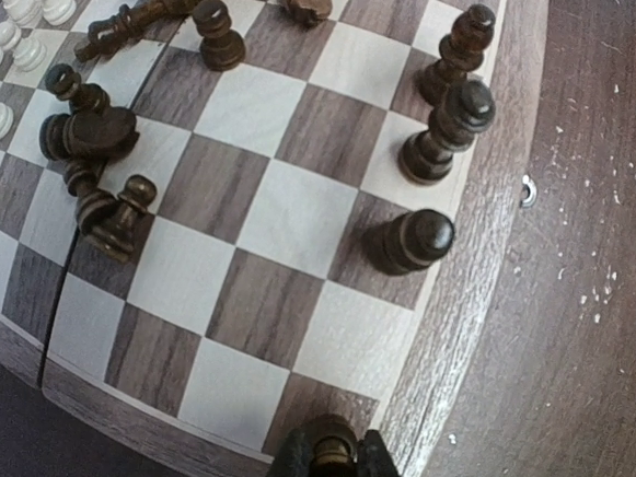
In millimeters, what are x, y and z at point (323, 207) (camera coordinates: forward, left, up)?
(116, -2, 10)

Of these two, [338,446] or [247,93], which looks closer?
[338,446]

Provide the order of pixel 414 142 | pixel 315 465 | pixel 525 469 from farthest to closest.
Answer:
1. pixel 525 469
2. pixel 414 142
3. pixel 315 465

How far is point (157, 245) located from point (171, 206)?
14 mm

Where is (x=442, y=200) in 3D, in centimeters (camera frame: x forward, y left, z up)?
(11.7, -4.1, 1.3)

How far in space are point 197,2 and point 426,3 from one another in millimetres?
90

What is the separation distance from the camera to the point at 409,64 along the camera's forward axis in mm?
123

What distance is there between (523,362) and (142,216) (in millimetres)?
156

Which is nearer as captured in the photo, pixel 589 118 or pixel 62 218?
pixel 62 218

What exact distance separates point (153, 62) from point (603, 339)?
0.754ft

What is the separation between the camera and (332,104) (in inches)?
4.73

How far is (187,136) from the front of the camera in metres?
0.118

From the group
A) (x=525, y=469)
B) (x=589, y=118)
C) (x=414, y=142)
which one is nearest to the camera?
(x=414, y=142)

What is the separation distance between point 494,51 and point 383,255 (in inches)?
3.87

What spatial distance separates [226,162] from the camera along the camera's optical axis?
117 mm

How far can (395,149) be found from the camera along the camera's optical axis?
11.9cm

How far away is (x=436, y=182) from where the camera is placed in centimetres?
11.3

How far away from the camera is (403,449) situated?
0.350ft

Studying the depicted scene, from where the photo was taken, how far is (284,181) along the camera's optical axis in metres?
0.117

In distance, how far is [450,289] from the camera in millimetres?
113

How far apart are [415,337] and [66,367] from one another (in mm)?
124

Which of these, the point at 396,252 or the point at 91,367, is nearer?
the point at 396,252

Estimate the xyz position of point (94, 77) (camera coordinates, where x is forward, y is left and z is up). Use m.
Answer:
(0.122, 0.090, 0.066)
